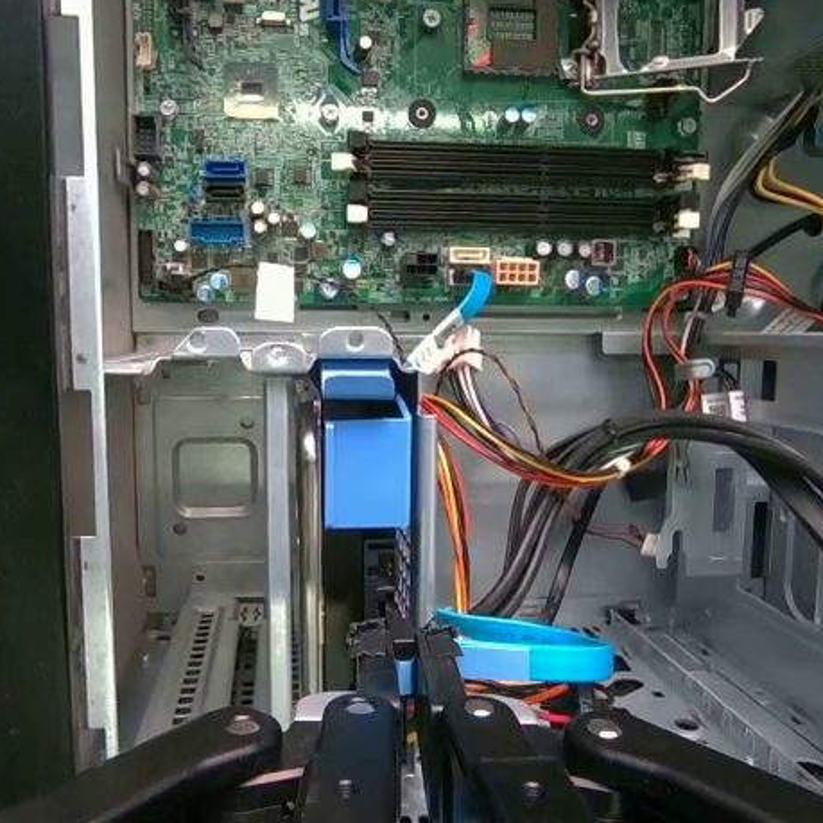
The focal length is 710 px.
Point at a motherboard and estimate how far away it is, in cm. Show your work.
Location: (375, 128)
Endpoints: (133, 134), (698, 134)
Span in the image = 698 - 133 = 565 px
Actual span ≈ 25.1 cm
Depth = focal length * actual span / span in the image = 710 * 25.1 / 565 = 31.5 cm
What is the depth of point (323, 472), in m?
0.175
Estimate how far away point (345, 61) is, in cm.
29.8
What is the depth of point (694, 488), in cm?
29.3
